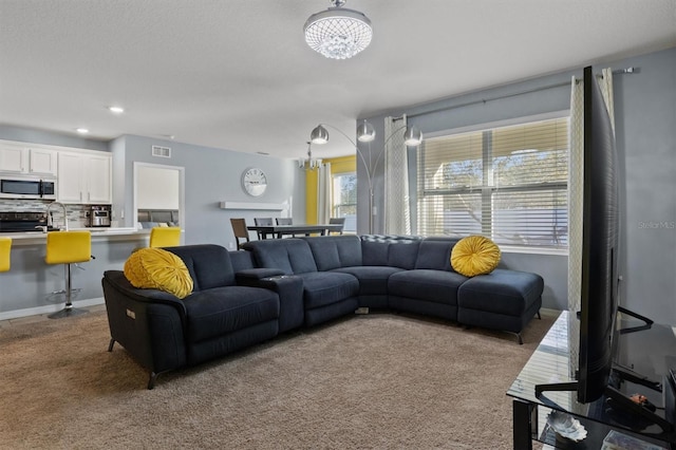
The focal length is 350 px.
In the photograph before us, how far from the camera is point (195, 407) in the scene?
1944mm

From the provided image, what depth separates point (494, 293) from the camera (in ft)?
9.94

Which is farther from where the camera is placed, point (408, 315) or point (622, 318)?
point (408, 315)

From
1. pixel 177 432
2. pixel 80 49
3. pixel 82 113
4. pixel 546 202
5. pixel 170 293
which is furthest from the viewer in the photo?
pixel 82 113

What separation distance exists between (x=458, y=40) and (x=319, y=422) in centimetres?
314

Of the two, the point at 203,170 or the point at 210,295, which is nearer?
the point at 210,295

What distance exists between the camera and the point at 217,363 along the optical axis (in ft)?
8.31

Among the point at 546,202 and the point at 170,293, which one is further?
the point at 546,202

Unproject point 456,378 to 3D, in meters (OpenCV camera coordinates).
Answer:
(0.77, 0.99, 2.27)

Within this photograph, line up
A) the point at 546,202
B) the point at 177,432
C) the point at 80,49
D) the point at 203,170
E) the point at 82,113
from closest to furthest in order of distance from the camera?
the point at 177,432
the point at 80,49
the point at 546,202
the point at 82,113
the point at 203,170

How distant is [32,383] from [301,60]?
330 centimetres

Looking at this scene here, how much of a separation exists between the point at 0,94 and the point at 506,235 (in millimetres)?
6326

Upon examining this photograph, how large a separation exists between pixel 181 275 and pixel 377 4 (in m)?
2.43

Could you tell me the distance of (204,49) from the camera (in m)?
3.23

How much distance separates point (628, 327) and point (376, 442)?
4.13ft

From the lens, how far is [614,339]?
114cm

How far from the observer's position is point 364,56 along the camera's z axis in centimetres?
337

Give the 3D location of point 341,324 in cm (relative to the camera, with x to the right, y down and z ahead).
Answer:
(4, 98, 344)

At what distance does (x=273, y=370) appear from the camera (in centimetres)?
240

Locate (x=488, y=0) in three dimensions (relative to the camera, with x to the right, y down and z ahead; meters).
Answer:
(1.08, -1.61, 2.51)

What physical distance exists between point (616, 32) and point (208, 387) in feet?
13.6

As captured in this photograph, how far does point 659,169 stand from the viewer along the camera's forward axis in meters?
3.21

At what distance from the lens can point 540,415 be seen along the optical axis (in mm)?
1192
